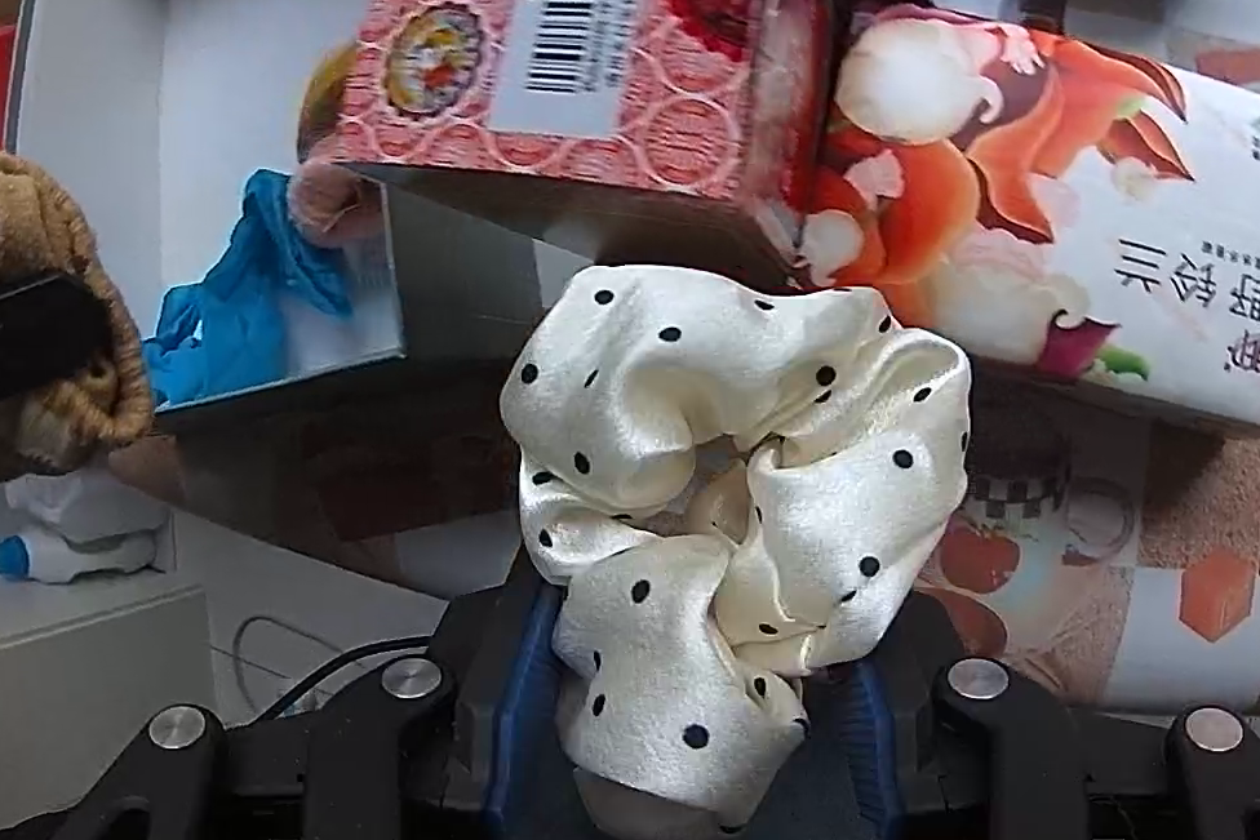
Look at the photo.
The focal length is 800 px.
width (the cream polka-dot scrunchie) = 4.7cm.
viewer distance to the cream polka-dot scrunchie = 8.4cm.
